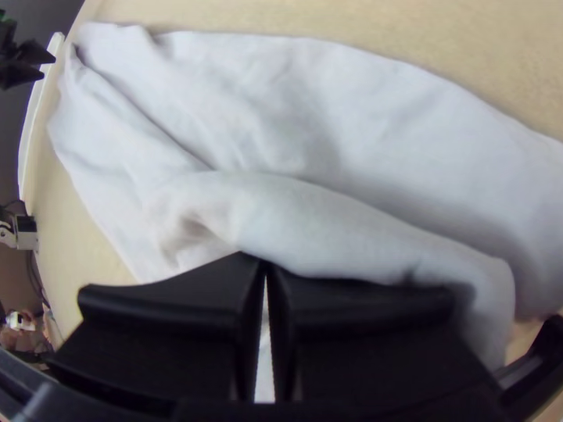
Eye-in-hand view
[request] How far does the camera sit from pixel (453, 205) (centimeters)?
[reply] Pixel (453, 205) lies at roughly 8.8cm from the camera.
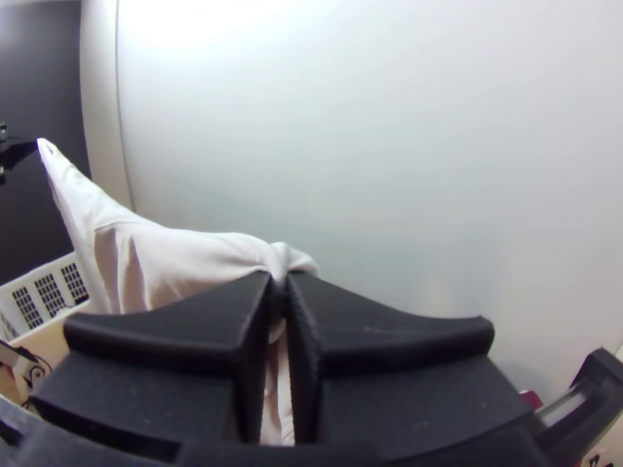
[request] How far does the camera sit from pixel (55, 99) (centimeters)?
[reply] Pixel (55, 99) lies at roughly 104.5cm from the camera.
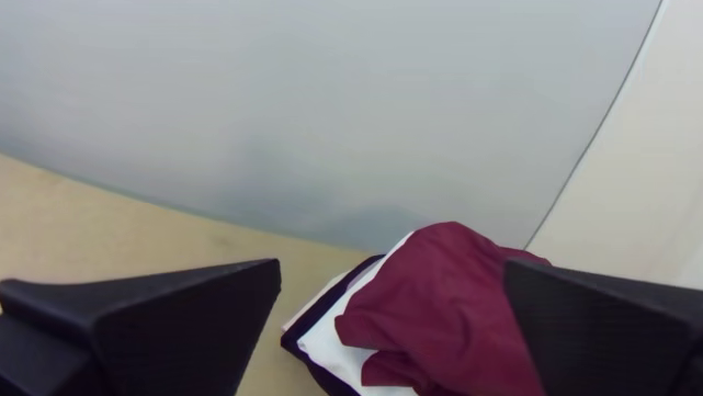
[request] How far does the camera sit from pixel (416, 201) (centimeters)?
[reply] Pixel (416, 201) lies at roughly 63.9cm from the camera.
